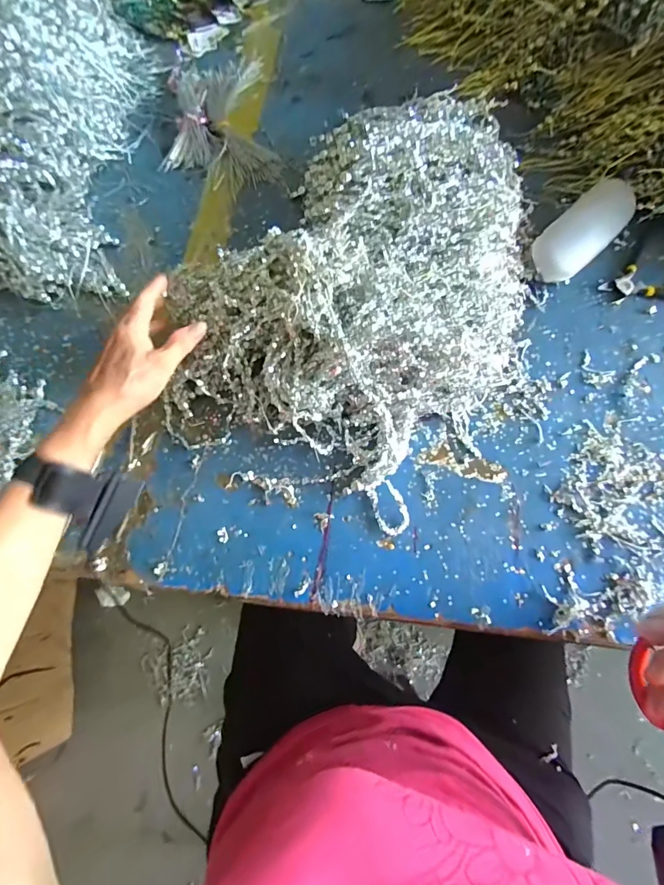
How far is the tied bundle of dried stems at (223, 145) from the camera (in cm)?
59.7
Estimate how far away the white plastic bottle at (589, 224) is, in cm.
48.6
